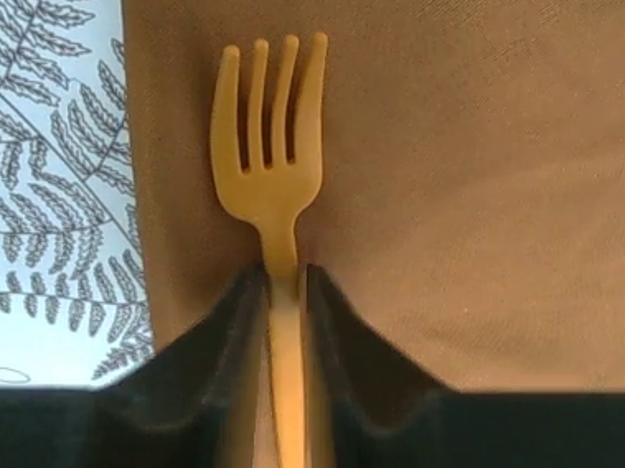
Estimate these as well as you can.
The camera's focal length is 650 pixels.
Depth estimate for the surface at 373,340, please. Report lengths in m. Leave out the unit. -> 0.098
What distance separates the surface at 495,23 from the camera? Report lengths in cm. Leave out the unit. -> 12.5
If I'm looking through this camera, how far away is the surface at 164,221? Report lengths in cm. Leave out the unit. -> 13.7
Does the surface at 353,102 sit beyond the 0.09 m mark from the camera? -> yep
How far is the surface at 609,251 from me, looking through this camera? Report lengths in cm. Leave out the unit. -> 17.5
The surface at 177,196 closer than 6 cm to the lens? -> nope
